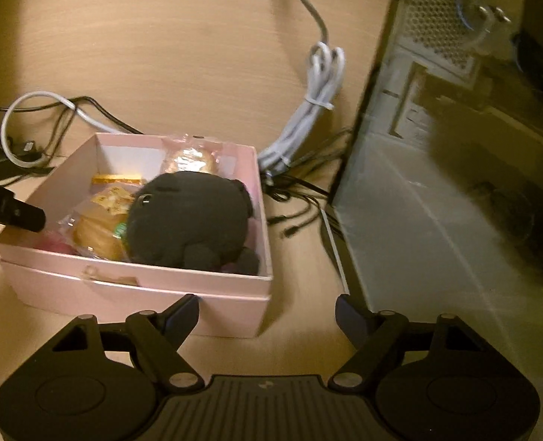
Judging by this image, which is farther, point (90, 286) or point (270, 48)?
point (270, 48)

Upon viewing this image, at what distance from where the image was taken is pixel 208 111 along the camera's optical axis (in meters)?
0.315

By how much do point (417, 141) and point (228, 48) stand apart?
0.744 ft

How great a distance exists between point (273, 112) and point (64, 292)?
11.30 inches

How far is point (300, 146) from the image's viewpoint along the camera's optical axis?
12.31 inches

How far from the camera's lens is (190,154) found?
0.266 meters

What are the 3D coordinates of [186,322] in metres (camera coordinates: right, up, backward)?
(-0.035, -0.042, -0.106)

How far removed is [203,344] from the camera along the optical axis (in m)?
0.177

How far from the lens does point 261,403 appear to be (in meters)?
0.048

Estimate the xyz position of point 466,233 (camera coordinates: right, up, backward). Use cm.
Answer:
(11.5, -0.6, -13.4)

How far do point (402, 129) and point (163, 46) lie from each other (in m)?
0.280

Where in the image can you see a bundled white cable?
[315,107]

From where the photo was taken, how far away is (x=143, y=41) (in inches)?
10.00

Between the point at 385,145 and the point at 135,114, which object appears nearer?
the point at 385,145

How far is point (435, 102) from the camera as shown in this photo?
0.207 m

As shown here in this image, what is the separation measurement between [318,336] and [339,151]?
220mm

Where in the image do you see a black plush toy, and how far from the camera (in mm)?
[188,223], 160 mm

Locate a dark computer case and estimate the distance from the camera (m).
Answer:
(450, 167), 0.186 m

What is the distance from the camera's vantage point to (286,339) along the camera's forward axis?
196 millimetres

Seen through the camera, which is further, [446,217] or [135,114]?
[135,114]

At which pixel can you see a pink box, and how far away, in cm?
[143, 294], 14.4 cm
